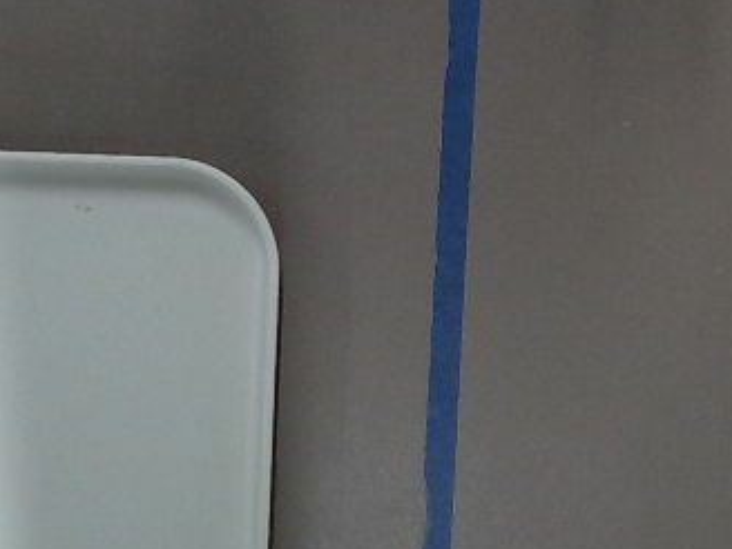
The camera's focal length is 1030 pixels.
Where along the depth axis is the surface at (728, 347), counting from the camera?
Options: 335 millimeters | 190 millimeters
335 millimeters
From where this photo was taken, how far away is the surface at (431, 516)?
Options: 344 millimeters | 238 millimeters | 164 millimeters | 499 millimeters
344 millimeters
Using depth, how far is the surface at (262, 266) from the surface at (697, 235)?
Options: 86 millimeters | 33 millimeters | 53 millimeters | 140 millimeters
140 millimeters
